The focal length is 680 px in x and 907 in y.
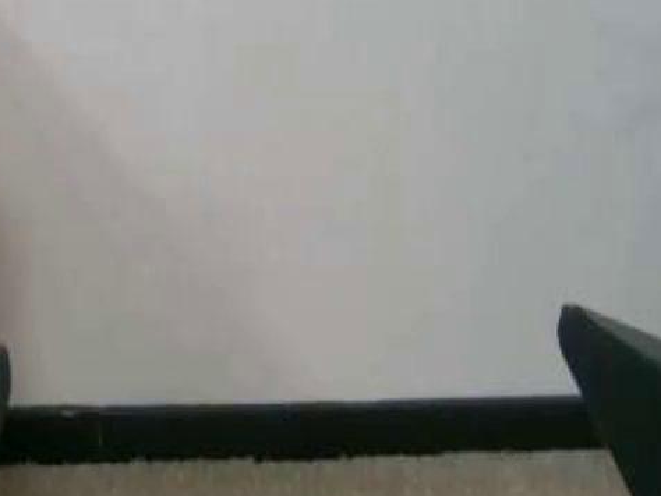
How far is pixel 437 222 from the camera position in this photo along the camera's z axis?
698 mm

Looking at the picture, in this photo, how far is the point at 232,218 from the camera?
2.172ft

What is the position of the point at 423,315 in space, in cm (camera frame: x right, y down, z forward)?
(9.3, 5.4, 72.7)

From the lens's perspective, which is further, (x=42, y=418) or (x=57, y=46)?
(x=42, y=418)

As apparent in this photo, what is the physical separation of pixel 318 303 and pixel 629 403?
1.952 ft

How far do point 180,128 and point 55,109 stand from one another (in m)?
0.117

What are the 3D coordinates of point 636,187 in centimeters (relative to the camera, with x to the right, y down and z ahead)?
(29.8, -4.4, 72.0)

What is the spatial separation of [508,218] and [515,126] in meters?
0.071

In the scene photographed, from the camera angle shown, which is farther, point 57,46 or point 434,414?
point 434,414

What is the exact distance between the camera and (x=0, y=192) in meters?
0.615

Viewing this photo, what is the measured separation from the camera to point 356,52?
63.4 centimetres

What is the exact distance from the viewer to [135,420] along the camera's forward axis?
27.87 inches

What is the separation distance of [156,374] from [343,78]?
0.298 meters

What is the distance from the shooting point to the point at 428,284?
28.27 inches

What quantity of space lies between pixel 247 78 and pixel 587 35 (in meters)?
0.315

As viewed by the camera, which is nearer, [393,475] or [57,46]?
[57,46]

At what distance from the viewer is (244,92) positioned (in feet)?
2.061

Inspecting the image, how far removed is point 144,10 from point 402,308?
13.41 inches

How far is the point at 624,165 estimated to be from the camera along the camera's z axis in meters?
0.711

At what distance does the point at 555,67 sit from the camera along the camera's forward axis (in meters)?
0.670

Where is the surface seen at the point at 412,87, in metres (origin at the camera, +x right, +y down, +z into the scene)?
(0.073, -0.112, 0.653)
